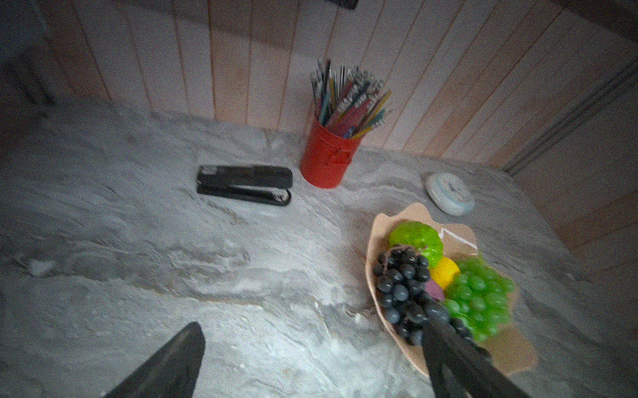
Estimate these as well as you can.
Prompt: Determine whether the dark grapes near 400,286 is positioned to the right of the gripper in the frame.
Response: Yes.

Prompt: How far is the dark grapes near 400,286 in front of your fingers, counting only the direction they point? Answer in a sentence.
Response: Along the gripper's pointing direction, the dark grapes near 400,286 lie ahead of the fingertips by 133 millimetres.

